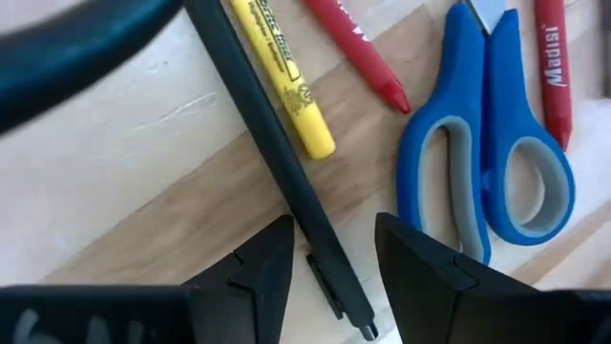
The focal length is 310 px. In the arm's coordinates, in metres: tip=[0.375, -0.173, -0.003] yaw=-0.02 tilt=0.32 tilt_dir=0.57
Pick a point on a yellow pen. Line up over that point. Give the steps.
Yellow pen: pixel (255, 15)
Where the gripper would land: (336, 229)
Error right in the picture ≈ -0.027 m
Error up in the picture ≈ 0.067 m
Picture right, in the arm's axes = (cos(yaw), sin(yaw)) = (cos(-0.02), sin(-0.02)) = (1.000, -0.020)
Picture up, in the arm's axes = (-sin(yaw), cos(yaw)) = (0.020, 1.000)
Move = error right * picture right + error up * picture up = -0.027 * (1.000, -0.020) + 0.067 * (0.020, 1.000) = (-0.026, 0.068) m
Goal = tip + move = (0.375, -0.173) + (-0.026, 0.068) = (0.349, -0.105) m
Length of the move = sqrt((-0.026)^2 + 0.068^2) = 0.073 m
Lined up before the move (within 0.02 m)? 0.073 >= 0.02, so no
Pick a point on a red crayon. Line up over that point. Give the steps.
Red crayon: pixel (353, 42)
Where the gripper would land: (336, 229)
Error right in the picture ≈ 0.005 m
Error up in the picture ≈ 0.062 m
Picture right, in the arm's axes = (cos(yaw), sin(yaw)) = (cos(-0.02), sin(-0.02)) = (1.000, -0.020)
Picture up, in the arm's axes = (-sin(yaw), cos(yaw)) = (0.020, 1.000)
Move = error right * picture right + error up * picture up = 0.005 * (1.000, -0.020) + 0.062 * (0.020, 1.000) = (0.006, 0.062) m
Goal = tip + move = (0.375, -0.173) + (0.006, 0.062) = (0.381, -0.111) m
Length of the move = sqrt(0.006^2 + 0.062^2) = 0.062 m
Lined up before the move (within 0.02 m)? 0.062 >= 0.02, so no
